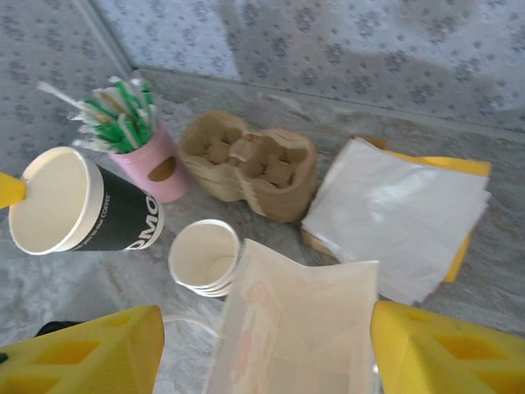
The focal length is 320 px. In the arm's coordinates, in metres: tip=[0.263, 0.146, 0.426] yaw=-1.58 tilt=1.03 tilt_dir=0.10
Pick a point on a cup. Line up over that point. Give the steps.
Cup: pixel (75, 185)
Spot straight below the gripper: (322, 386)
Error right in the picture: about -0.197 m
Error up in the picture: about 0.152 m
Picture right, in the arm's axes = (cos(yaw), sin(yaw)) = (cos(-1.58), sin(-1.58)) = (-0.009, -1.000)
Picture up, in the arm's axes = (-sin(yaw), cos(yaw)) = (1.000, -0.009)
Move = error right * picture right + error up * picture up = -0.197 * (-0.009, -1.000) + 0.152 * (1.000, -0.009) = (0.154, 0.196) m
New position = tip + move = (0.263, 0.146) + (0.154, 0.196) = (0.417, 0.342) m
Distance to move = sqrt(0.154^2 + 0.196^2) = 0.249 m
Lined up before the move (within 0.02 m)? 0.249 >= 0.02, so no
